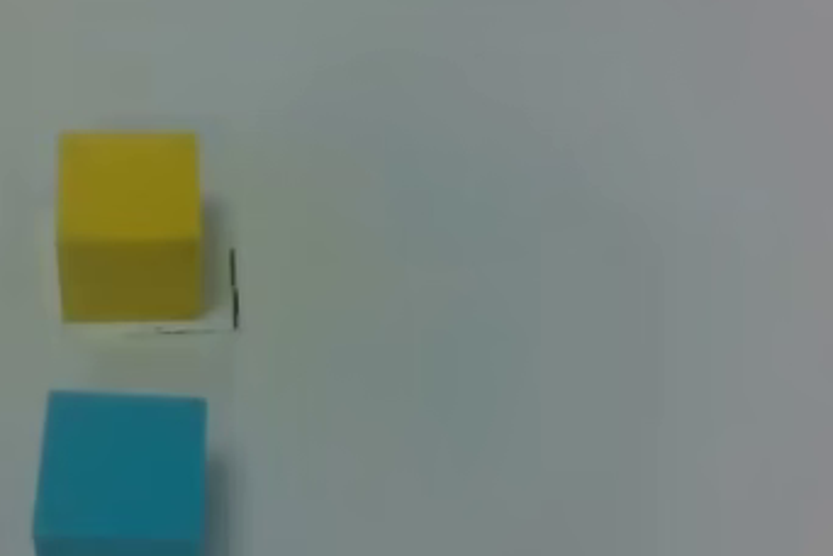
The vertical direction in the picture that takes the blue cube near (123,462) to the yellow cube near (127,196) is up.
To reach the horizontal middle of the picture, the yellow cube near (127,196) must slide right.
